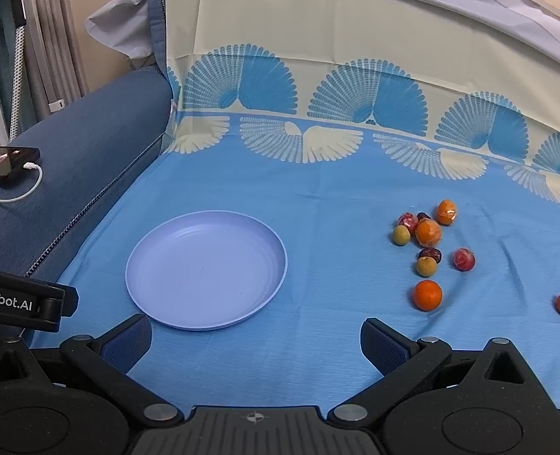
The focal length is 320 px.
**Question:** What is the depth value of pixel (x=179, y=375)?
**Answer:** 28.7 cm

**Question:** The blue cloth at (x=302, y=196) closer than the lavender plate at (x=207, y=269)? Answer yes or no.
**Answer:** no

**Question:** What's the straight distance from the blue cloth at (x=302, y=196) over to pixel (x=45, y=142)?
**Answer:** 42.8 cm

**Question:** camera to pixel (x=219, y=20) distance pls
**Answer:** 61.8 cm

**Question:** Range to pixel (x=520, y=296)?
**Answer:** 34.9 cm

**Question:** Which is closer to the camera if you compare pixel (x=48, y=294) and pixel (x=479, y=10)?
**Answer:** pixel (x=48, y=294)

